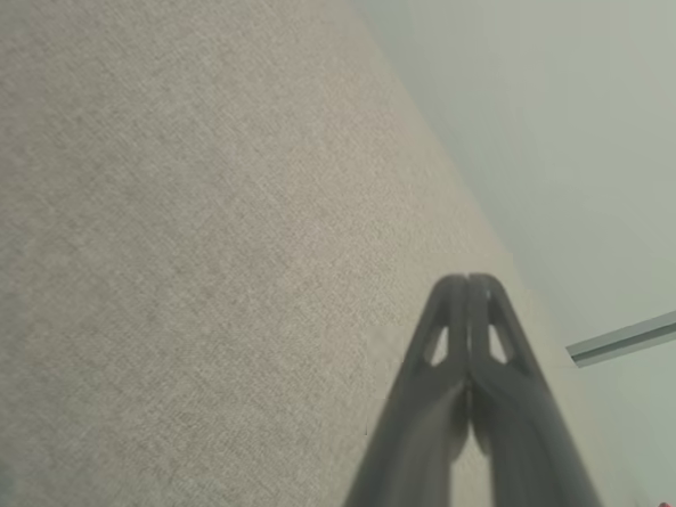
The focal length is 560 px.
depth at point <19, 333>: 7 inches
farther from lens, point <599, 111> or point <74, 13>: Point <599, 111>
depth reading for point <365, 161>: 13 inches
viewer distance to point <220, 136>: 10 inches
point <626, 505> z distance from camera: 20 inches
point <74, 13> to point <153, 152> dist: 2 inches
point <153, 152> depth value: 9 inches
